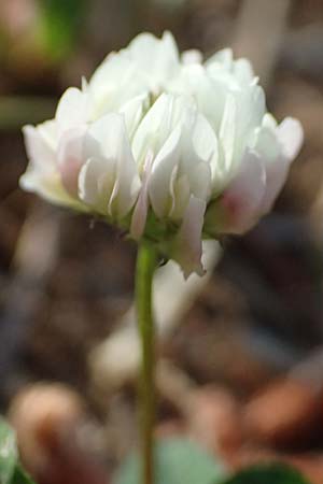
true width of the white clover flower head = 1.8 centimetres
